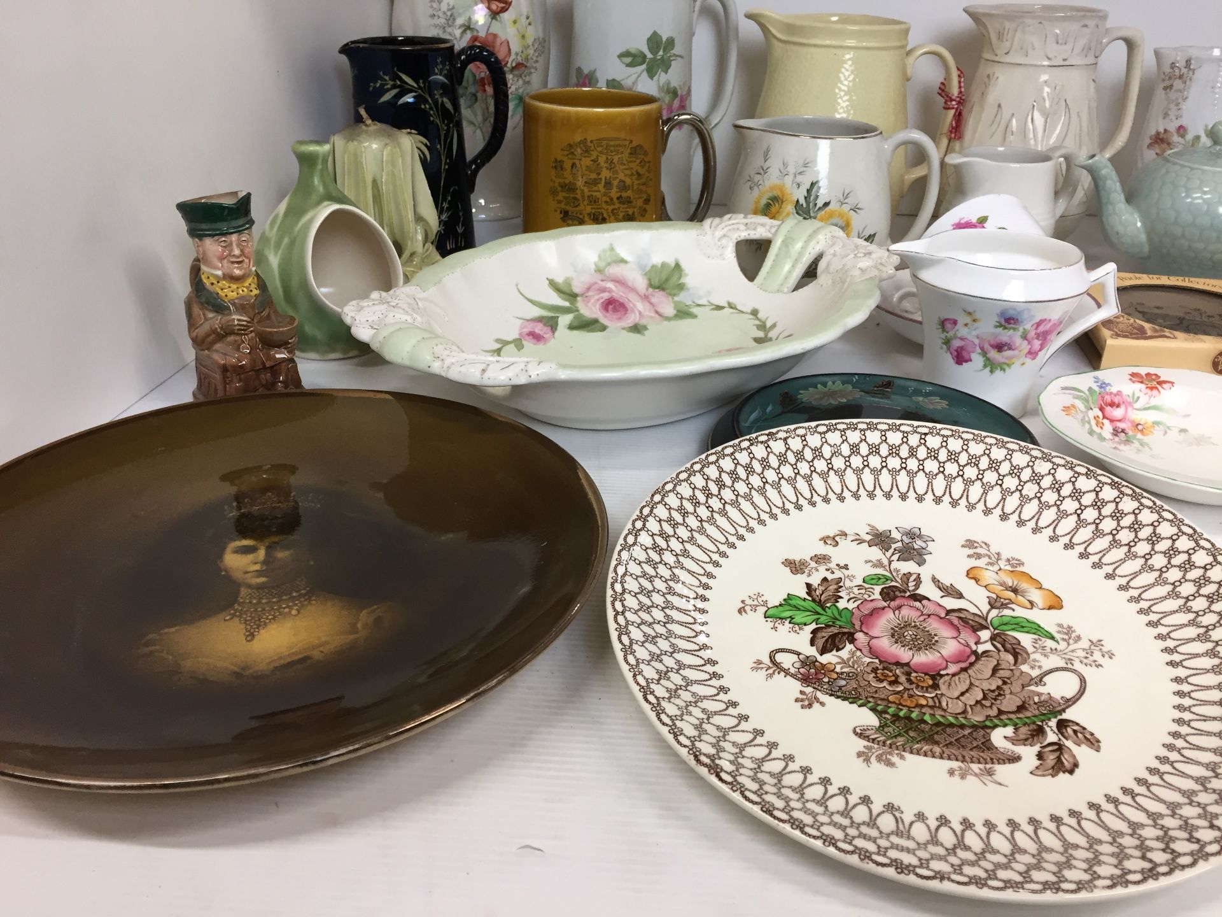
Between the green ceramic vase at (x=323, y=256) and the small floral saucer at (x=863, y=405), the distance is 13.1 inches.
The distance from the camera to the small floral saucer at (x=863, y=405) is 26.8 inches.
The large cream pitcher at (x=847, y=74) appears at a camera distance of 33.5 inches.
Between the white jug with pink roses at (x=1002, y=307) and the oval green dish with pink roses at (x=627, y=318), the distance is 8.4 inches.
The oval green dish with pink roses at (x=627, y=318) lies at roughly 29.0 inches from the camera.
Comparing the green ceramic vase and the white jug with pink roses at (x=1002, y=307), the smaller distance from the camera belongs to the white jug with pink roses.
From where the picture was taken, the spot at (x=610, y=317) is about 29.0 inches away.
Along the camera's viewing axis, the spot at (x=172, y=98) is 27.7 inches out.
